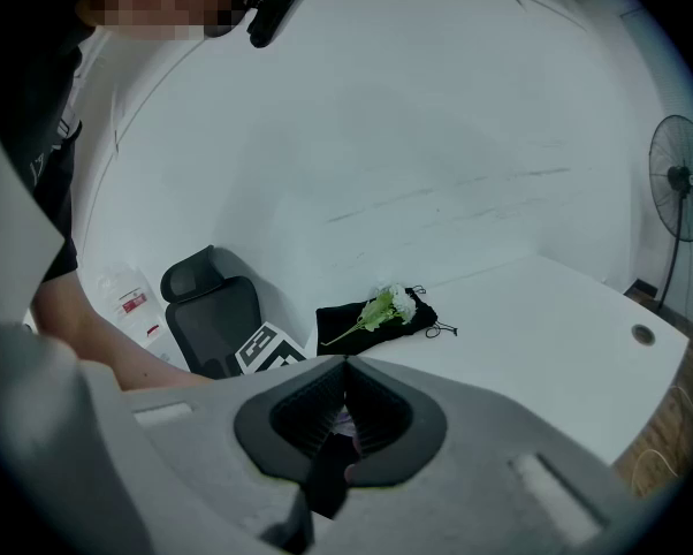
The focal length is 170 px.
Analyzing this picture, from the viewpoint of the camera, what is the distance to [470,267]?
1.725 feet

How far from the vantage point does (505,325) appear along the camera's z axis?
302 millimetres

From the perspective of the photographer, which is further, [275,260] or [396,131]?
[275,260]

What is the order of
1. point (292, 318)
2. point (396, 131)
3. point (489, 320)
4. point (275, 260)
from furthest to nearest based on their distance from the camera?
point (292, 318), point (275, 260), point (396, 131), point (489, 320)

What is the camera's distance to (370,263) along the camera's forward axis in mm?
560

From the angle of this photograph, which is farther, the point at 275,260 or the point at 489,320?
the point at 275,260

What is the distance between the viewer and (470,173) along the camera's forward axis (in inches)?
16.34

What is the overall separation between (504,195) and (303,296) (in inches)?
31.29

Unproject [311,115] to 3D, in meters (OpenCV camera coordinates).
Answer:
(-0.109, -0.486, 0.401)

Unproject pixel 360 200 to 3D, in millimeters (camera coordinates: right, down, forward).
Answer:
(43, -230, 492)

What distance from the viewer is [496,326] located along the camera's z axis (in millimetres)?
313

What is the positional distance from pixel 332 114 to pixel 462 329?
0.68m

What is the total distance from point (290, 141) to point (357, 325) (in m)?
0.59

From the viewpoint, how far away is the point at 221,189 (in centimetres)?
51.3

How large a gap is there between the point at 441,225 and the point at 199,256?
861mm

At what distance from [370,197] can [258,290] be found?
536 mm

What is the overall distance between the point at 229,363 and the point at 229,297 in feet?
1.02

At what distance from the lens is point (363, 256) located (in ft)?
1.82

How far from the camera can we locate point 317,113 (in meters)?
0.40

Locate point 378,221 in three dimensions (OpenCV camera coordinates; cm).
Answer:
(9.6, -17.1, 51.0)

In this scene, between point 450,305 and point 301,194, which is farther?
point 301,194

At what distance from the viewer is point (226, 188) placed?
0.51 metres

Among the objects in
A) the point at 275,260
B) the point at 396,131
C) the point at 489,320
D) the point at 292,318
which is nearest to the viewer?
the point at 489,320
